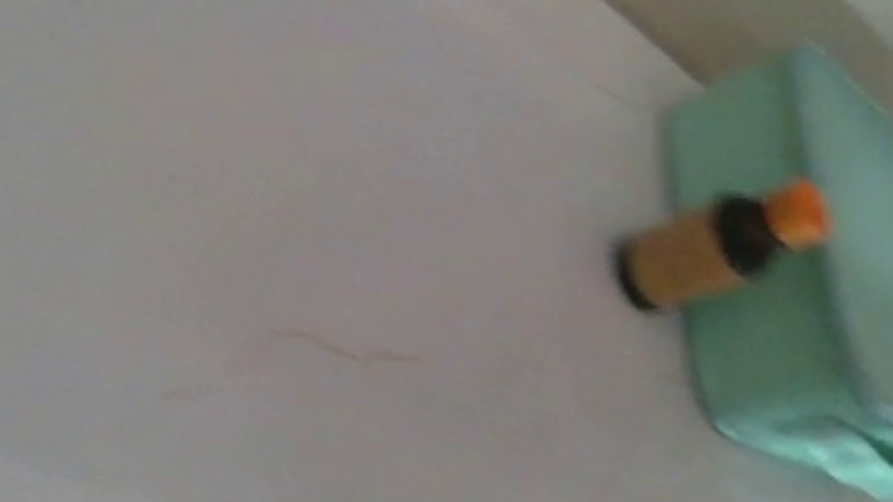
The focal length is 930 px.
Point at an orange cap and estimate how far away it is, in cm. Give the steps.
Pixel: (799, 220)
Edge pixels: (784, 189), (812, 244)
Size in pixels = sqrt((812 - 784)^2 + (244 - 189)^2) = 62 px
Actual size ≈ 2.9 cm
Depth = focal length * actual size / size in pixels = 930 * 2.9 / 62 = 43.5 cm
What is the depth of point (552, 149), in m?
0.48
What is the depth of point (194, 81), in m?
0.33
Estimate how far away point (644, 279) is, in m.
0.48
